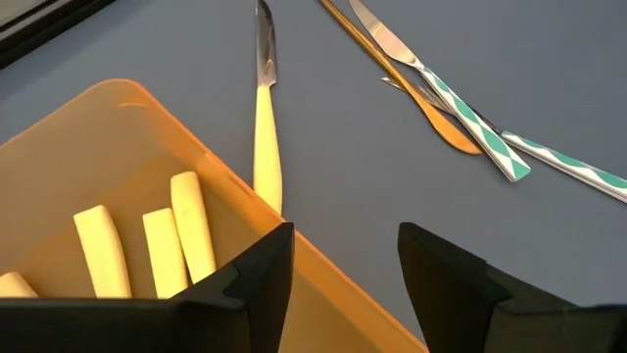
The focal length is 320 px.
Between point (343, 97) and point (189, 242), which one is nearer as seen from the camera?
point (189, 242)

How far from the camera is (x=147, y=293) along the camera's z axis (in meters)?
0.194

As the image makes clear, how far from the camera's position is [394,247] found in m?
0.219

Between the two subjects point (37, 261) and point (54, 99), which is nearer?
point (37, 261)

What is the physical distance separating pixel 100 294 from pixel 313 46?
244 mm

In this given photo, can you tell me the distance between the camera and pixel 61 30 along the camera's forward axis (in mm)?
266

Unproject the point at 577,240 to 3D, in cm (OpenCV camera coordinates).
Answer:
(19.1, 4.5, 23.0)

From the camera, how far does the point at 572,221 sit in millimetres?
236

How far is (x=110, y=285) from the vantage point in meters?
0.184

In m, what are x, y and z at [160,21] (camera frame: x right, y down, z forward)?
(-0.140, -0.142, 0.281)

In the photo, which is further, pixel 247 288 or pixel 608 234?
pixel 608 234

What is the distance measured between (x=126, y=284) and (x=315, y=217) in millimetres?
124

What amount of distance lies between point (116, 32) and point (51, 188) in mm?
151

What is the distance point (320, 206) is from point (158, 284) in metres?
0.114

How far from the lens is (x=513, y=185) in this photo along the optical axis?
0.243m

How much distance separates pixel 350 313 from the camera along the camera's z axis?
20.0 cm

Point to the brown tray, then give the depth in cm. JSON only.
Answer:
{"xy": [128, 117], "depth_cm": 21.5}

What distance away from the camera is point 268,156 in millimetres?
227
